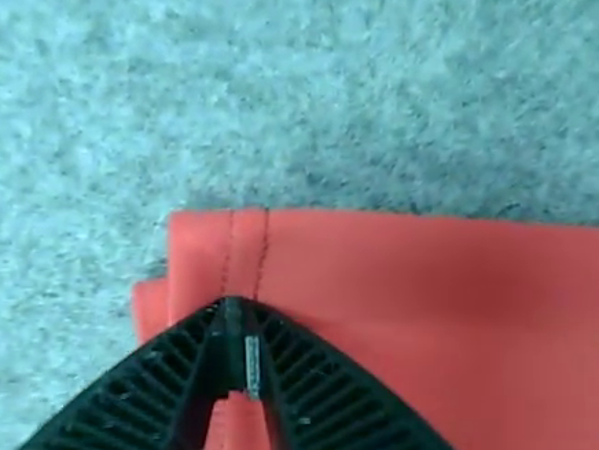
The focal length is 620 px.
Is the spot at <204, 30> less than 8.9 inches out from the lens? Yes.
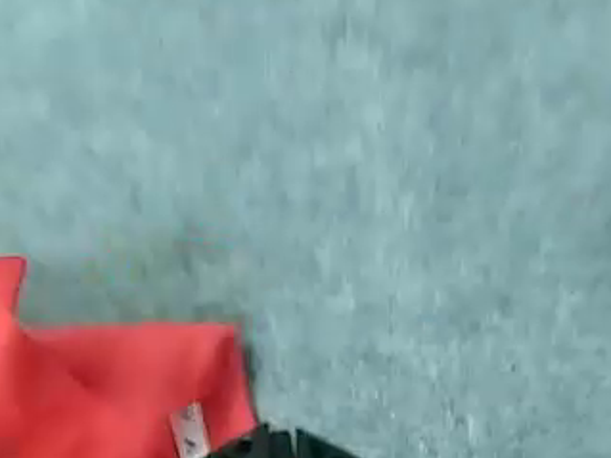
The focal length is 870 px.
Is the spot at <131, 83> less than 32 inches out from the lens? Yes.
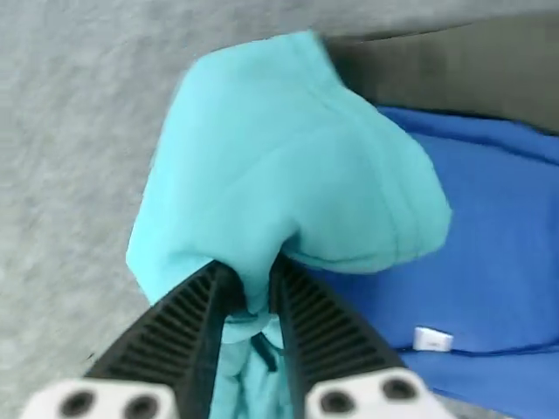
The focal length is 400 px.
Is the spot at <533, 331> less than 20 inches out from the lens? Yes.
